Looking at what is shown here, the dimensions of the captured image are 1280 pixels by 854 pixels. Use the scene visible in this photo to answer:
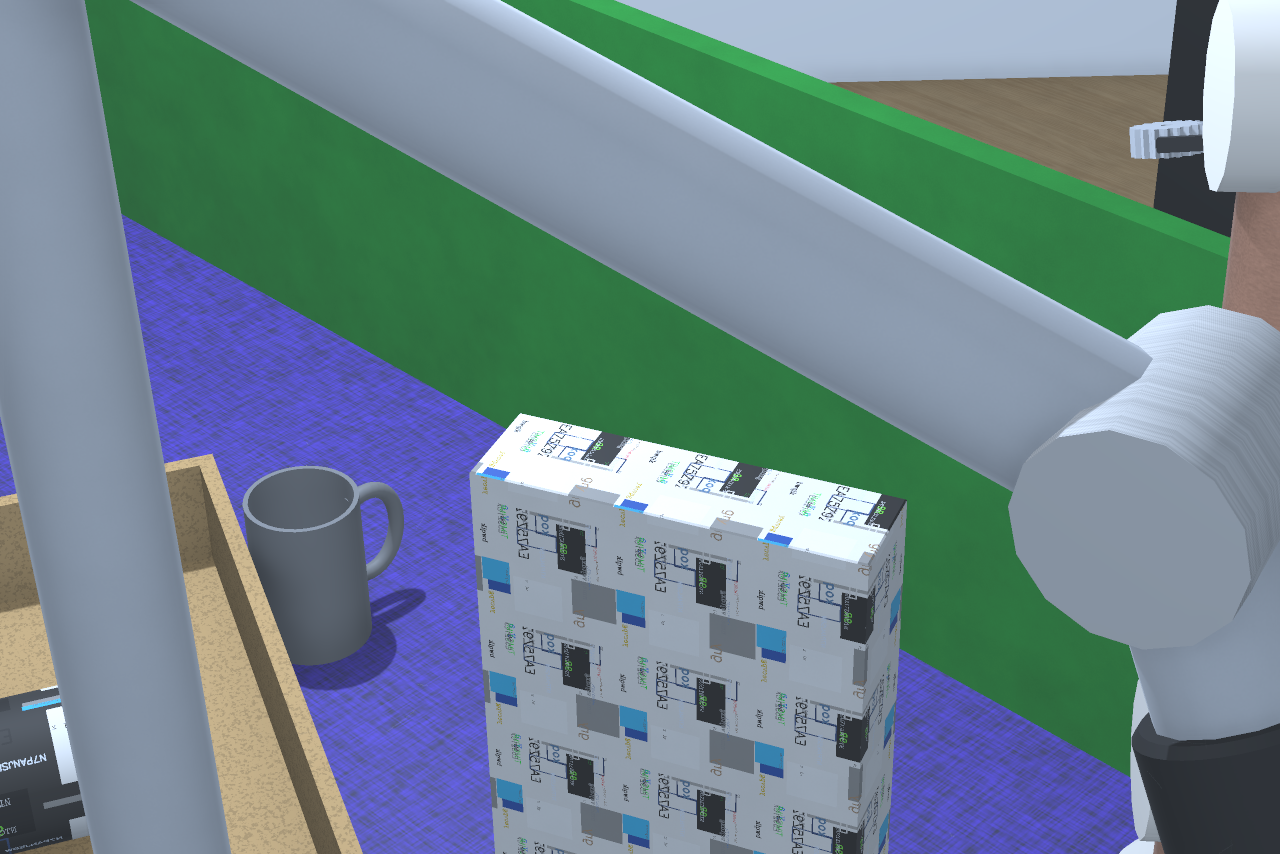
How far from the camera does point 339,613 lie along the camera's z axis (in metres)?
1.443

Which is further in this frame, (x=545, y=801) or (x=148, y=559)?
(x=545, y=801)

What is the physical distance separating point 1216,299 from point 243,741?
60.5 centimetres

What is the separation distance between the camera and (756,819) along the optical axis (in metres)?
1.149

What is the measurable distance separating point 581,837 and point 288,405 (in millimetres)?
587

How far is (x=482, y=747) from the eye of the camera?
1.391 meters

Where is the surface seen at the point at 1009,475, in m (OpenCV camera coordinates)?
(0.104, 0.014, 0.674)

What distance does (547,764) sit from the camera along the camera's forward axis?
1187mm

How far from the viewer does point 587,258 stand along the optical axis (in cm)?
167.5

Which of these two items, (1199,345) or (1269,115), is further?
(1269,115)

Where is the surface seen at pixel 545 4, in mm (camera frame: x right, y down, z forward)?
(-63, -281, 1595)

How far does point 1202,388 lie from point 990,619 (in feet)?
2.904

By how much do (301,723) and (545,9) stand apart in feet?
1.788

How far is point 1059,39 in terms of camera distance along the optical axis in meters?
3.805

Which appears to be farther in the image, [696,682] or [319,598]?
[319,598]

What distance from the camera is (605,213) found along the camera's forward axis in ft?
2.245

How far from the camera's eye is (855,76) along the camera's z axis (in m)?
3.833

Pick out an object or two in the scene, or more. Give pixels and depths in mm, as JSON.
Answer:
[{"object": "gear", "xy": [1156, 130], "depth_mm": 1457}]
